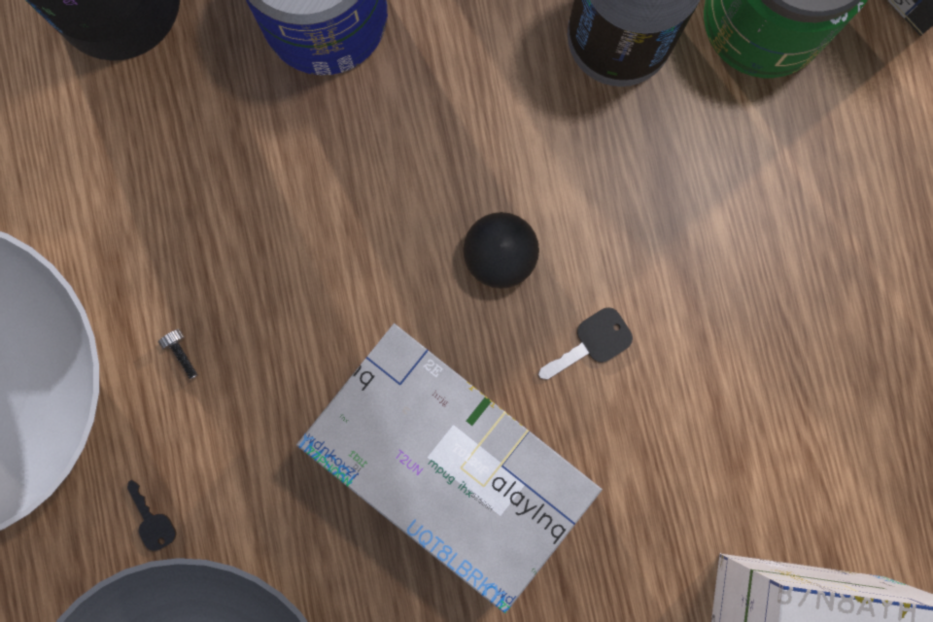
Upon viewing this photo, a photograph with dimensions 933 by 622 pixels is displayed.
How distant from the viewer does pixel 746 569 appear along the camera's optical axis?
703 mm

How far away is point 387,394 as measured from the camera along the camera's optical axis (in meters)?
0.716

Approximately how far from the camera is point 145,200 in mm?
796

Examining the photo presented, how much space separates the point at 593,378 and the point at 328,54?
0.235m

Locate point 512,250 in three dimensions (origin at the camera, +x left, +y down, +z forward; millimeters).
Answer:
(-25, -33, 751)

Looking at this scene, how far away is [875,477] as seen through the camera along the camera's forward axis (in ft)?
2.569

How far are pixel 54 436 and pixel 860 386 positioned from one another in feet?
1.499

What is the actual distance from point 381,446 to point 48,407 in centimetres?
20.4

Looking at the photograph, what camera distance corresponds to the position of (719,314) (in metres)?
0.791

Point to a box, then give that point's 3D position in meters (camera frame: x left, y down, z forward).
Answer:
[449,467], at (0.009, 0.081, 0.713)

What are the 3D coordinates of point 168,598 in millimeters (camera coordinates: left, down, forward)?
(165, 159, 761)

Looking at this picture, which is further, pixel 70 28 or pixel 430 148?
pixel 430 148

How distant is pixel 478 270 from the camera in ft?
2.492

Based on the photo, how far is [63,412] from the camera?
77.2 centimetres

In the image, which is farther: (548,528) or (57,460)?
(57,460)

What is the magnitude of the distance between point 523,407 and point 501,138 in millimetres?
157

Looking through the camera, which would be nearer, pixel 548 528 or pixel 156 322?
pixel 548 528

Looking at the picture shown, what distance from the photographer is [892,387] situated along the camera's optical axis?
78.7 cm
